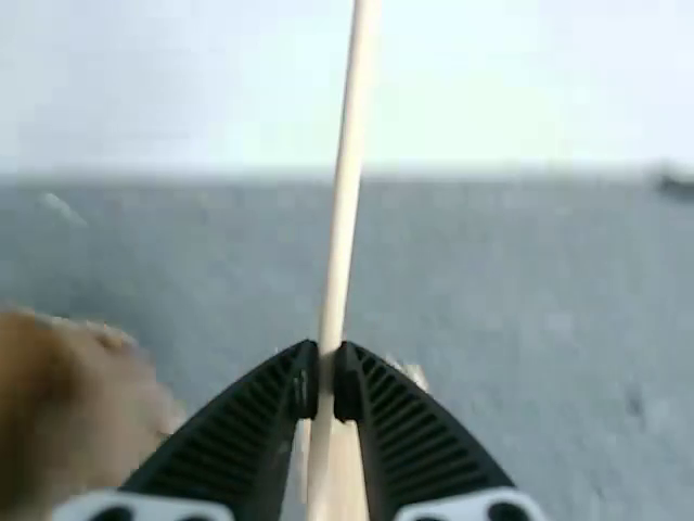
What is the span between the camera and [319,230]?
40.7cm

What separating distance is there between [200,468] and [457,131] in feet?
1.232

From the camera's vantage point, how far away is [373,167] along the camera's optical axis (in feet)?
1.439

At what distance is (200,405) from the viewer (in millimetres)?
332

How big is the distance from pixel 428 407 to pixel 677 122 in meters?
0.443

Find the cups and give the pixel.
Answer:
(53,401)

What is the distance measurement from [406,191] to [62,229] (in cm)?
28.4

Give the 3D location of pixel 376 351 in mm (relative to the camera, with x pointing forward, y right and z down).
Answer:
(360, 13, 66)

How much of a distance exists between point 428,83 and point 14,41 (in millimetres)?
278

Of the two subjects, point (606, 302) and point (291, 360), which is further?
point (606, 302)

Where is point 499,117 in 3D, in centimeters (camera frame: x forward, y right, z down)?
(40.2, 11.4, -11.7)

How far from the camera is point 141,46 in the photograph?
1.055 feet

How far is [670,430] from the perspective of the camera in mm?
346

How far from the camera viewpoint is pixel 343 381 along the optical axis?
11.4 cm

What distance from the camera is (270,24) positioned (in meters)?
0.316

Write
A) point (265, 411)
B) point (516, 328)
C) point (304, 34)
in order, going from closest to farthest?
point (265, 411) < point (304, 34) < point (516, 328)

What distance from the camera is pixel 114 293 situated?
0.369 metres

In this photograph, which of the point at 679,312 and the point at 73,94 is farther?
the point at 679,312
